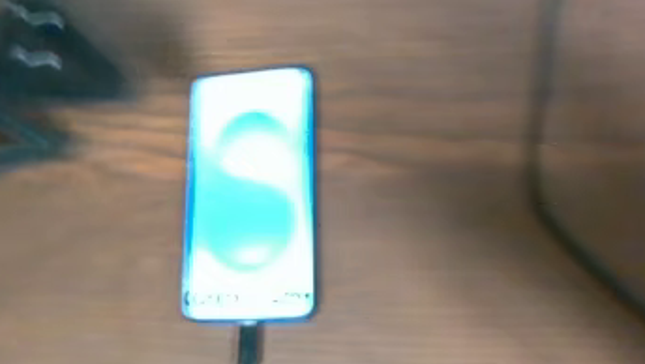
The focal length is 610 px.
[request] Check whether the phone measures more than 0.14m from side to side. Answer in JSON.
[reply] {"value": false}
